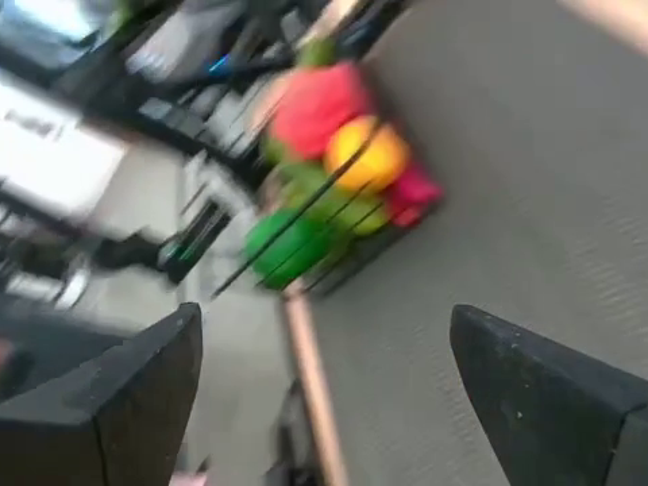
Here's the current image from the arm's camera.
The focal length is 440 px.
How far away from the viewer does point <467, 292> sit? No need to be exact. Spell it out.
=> three hundred forty millimetres
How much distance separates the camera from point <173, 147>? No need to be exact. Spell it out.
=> five hundred seventy-three millimetres
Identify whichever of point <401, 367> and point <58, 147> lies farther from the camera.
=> point <58, 147>
